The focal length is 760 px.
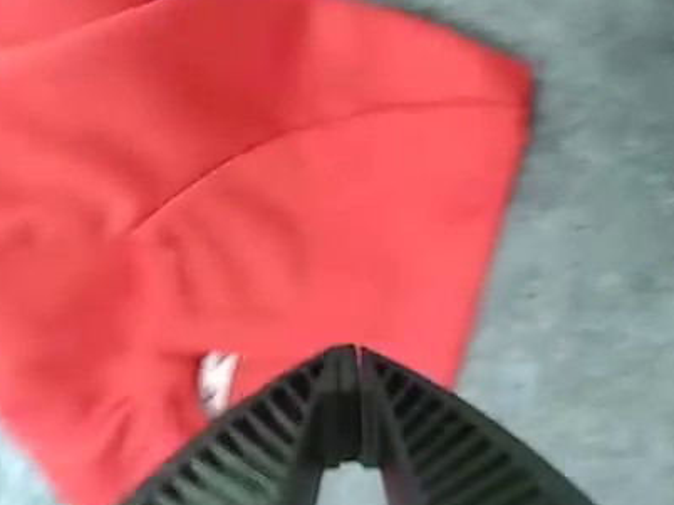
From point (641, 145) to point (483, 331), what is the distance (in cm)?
8.0

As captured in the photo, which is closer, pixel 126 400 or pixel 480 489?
pixel 480 489

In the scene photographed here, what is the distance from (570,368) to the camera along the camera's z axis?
246 mm

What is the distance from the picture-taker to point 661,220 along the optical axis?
236mm

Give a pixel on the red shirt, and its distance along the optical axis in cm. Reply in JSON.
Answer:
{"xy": [203, 183], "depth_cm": 22.1}

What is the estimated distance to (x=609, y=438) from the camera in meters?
0.24

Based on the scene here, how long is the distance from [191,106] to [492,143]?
0.296ft

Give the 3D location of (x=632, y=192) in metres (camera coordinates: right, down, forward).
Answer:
(0.096, -0.019, 0.238)

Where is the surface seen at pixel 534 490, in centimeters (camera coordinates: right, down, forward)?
(2.4, 2.9, 9.2)

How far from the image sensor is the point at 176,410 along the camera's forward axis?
9.74 inches

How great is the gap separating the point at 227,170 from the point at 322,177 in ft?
0.10

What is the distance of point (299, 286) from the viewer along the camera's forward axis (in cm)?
24.4

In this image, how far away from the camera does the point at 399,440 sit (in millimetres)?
107

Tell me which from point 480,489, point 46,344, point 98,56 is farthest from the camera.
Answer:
point 46,344

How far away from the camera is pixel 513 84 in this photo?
0.23m

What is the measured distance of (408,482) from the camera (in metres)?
0.10

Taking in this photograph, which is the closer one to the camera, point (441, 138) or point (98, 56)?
point (98, 56)

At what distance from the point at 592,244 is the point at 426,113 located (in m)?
0.07
